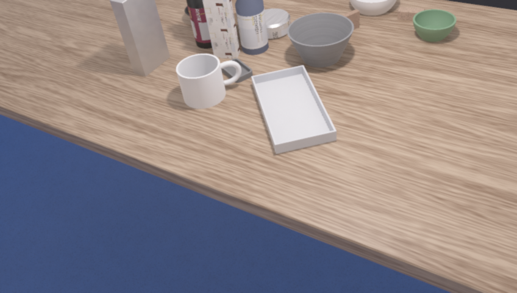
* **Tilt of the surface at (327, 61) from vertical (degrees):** 24°
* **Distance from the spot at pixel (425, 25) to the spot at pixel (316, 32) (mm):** 232 millimetres
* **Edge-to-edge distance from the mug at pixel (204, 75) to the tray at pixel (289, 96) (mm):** 21 millimetres
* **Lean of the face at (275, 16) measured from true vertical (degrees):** 90°
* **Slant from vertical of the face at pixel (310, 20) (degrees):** 21°
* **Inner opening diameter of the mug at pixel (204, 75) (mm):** 77 millimetres
